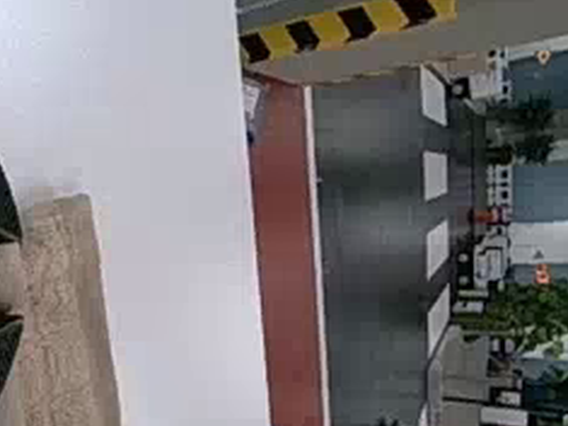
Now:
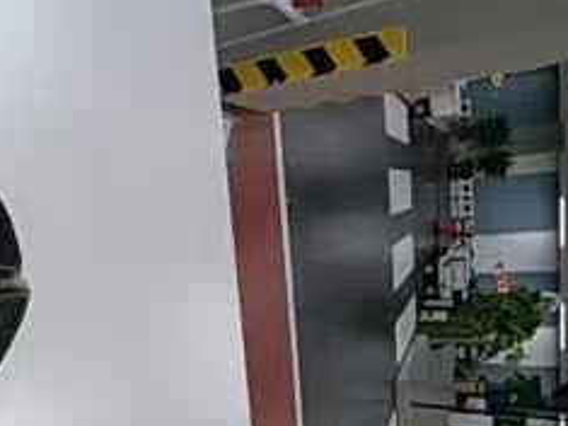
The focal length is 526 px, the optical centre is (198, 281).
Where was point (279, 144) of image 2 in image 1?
[309, 120]
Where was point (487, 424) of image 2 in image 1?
[521, 420]
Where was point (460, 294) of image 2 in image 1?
[496, 284]
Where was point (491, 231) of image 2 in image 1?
[530, 219]
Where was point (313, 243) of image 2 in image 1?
[343, 227]
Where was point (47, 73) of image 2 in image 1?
out of view
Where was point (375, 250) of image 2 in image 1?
[408, 237]
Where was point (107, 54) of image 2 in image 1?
out of view
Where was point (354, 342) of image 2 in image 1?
[384, 332]
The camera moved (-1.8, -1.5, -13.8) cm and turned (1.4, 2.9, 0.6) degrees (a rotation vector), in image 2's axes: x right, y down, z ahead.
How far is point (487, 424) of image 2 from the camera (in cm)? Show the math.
Match in image 1: (521, 420)
Lens distortion: small
With the camera's turn undone = (521, 420) rotated by (-1.4, -2.9, -0.6) degrees = (489, 426)
Disparity in x = 489 - 487 = 2 px, too small to triangulate
Estimated depth ≈ 1164.4 cm
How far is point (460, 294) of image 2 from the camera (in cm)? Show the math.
Match in image 1: (496, 284)
Lens distortion: small
With the camera's turn undone = (496, 284) rotated by (-1.4, -2.9, -0.6) degrees = (462, 294)
Disparity in x = 462 - 460 = 2 px, too small to triangulate
Estimated depth ≈ 885.0 cm
